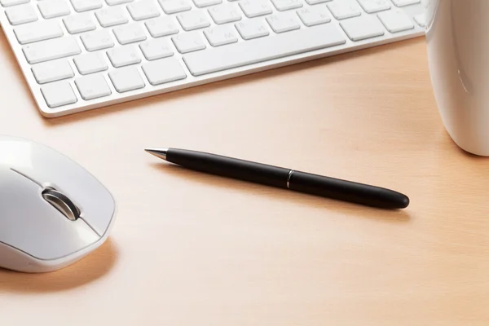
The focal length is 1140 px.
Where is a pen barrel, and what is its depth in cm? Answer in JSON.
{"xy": [230, 166], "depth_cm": 57.7}
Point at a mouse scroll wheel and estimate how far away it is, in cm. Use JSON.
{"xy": [61, 203], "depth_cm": 52.9}
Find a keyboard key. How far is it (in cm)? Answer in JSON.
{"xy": [263, 50], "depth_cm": 65.2}
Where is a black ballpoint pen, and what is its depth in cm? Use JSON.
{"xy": [284, 178], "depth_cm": 57.0}
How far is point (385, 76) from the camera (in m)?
0.650
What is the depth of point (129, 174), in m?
0.581
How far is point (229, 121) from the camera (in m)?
0.615
